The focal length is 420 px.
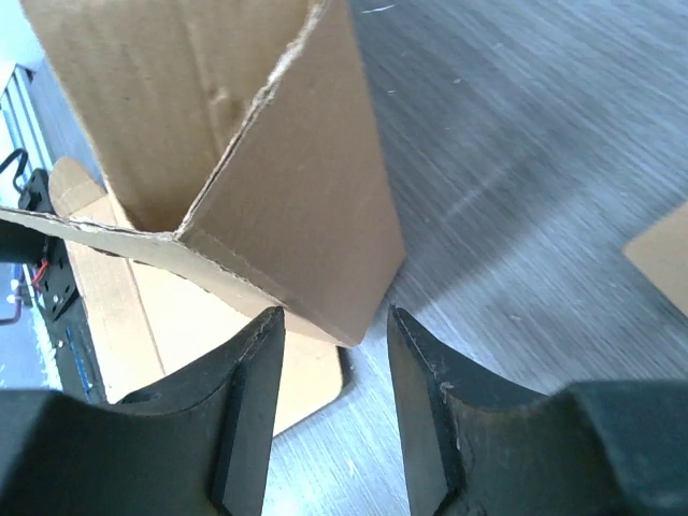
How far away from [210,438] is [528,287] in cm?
18.9

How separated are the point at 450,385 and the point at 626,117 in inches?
7.40

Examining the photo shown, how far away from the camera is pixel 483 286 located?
22.6 centimetres

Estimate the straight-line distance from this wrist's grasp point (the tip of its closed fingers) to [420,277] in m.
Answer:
0.109

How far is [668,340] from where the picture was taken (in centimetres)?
18.1

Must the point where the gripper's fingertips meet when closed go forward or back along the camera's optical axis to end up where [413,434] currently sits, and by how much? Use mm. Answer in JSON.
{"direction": "back", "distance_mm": 53}

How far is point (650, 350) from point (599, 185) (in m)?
0.079

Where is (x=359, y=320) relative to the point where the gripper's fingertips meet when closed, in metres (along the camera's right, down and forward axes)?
(0.014, 0.013, 0.080)

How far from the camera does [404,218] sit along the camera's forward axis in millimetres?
255

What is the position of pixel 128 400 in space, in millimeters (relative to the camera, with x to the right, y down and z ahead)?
(-36, 23, 71)

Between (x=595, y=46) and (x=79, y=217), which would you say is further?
(x=79, y=217)

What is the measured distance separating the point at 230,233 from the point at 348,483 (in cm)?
21.5

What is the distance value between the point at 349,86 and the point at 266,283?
0.206ft

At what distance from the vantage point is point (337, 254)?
16.5 cm

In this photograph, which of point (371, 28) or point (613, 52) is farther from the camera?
point (371, 28)

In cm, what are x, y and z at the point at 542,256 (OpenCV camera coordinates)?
(10.3, -0.3, 21.1)

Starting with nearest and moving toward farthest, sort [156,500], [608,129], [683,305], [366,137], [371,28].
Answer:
[156,500] → [366,137] → [683,305] → [608,129] → [371,28]

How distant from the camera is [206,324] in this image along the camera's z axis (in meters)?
0.343

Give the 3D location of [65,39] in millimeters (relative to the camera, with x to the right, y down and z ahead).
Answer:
(-67, -55, 103)

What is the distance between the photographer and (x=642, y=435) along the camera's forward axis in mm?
32

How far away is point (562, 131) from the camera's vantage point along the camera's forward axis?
8.29 inches

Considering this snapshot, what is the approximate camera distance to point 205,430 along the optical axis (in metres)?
0.064

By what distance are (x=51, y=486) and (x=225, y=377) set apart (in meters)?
0.048

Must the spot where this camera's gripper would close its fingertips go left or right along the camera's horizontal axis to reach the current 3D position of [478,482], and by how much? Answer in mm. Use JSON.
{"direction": "right", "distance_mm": 22}

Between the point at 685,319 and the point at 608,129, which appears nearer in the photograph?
the point at 685,319

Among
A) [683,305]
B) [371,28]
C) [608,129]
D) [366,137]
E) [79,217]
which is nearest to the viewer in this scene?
[366,137]

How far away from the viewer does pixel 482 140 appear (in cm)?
23.3
